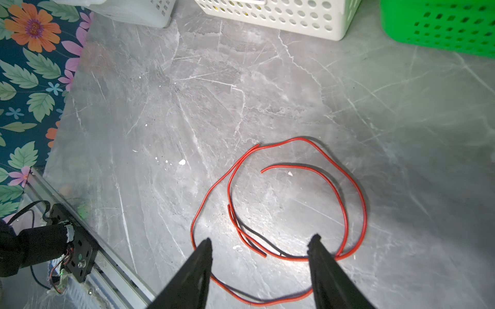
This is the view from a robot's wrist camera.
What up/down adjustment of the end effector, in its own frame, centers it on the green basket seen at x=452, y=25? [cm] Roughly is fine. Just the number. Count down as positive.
-11
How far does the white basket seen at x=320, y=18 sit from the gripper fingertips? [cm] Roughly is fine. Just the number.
21
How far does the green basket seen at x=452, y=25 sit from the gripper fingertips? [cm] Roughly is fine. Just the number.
20
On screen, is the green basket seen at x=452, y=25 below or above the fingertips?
above
